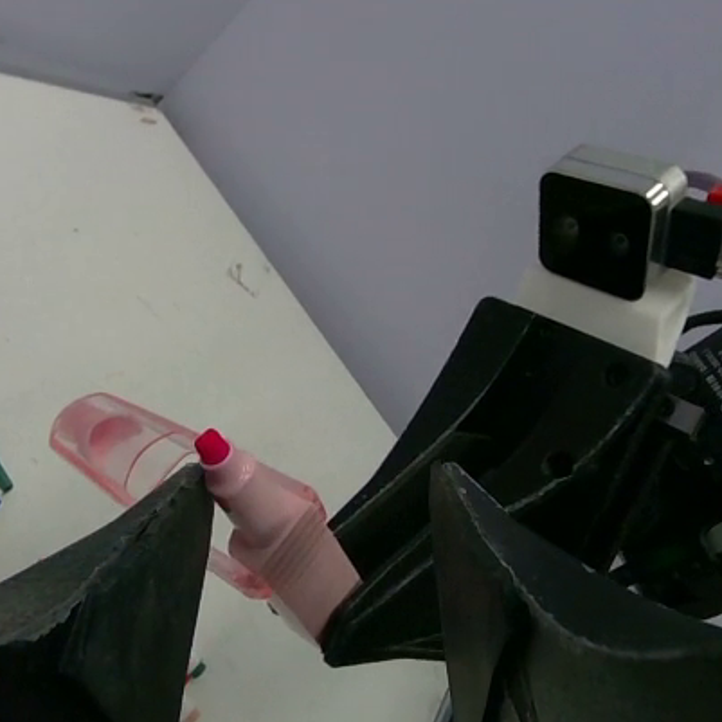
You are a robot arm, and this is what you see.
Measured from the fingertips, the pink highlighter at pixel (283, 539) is 1.7 centimeters away.
